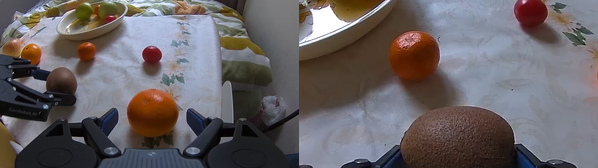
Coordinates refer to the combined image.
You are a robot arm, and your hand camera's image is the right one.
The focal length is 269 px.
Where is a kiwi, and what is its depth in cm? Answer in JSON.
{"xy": [457, 145], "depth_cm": 11.9}
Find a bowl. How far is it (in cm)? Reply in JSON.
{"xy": [323, 49], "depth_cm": 18.3}
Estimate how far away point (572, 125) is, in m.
0.18
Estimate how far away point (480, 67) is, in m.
0.21
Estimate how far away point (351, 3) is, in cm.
24.5
